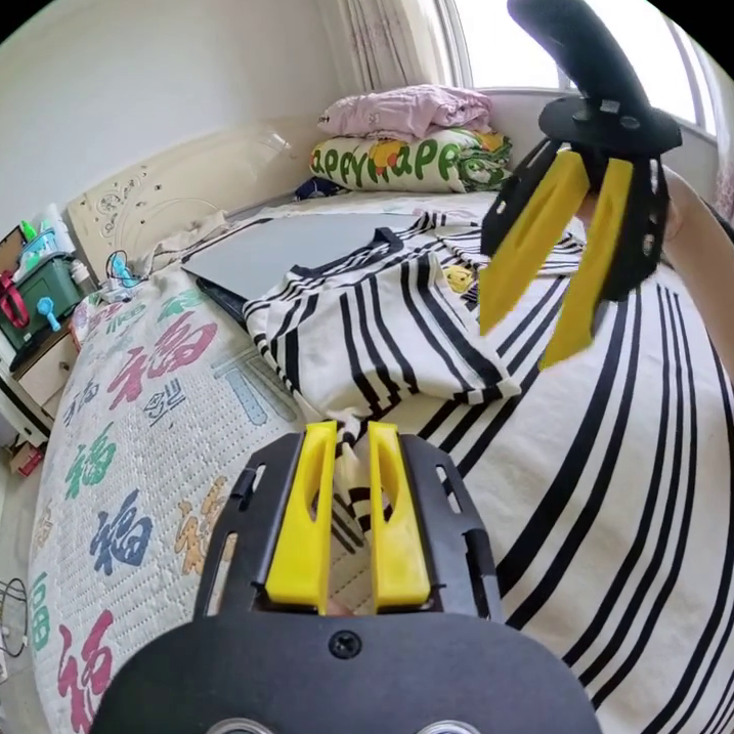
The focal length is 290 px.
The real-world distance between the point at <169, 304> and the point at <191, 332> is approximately 24.2 centimeters.
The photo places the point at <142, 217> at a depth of 127.4 centimeters.
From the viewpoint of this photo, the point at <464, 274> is 34.7 centimeters away.
